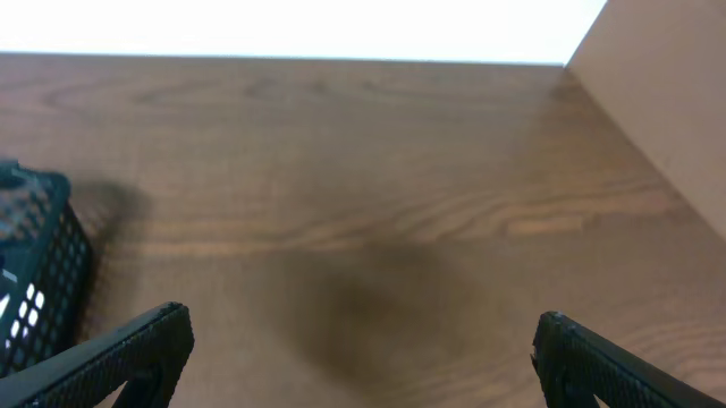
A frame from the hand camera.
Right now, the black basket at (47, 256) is 27.1 centimeters from the gripper tips.
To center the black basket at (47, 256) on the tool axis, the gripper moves 22.0 centimeters to the left and 7.0 centimeters down.
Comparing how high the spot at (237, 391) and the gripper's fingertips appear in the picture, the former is lower.
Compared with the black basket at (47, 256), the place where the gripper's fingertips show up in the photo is lower.
